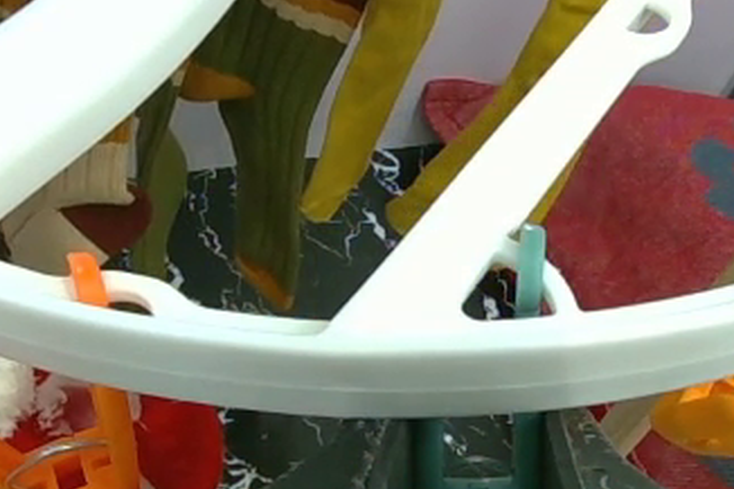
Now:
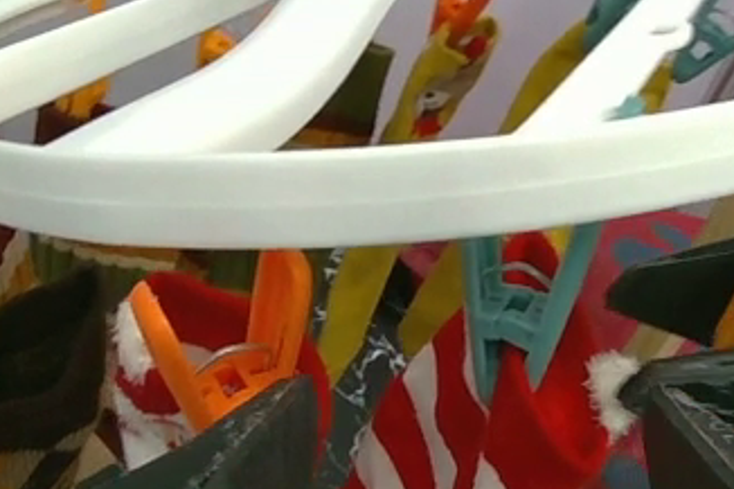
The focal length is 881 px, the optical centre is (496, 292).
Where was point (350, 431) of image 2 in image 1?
hidden
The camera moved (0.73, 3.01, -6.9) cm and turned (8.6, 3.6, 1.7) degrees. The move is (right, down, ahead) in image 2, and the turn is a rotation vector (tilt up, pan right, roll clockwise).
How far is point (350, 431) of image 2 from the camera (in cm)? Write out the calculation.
Match in image 1: hidden, so can't triangulate
Depth by eye ≈ 70.7 cm
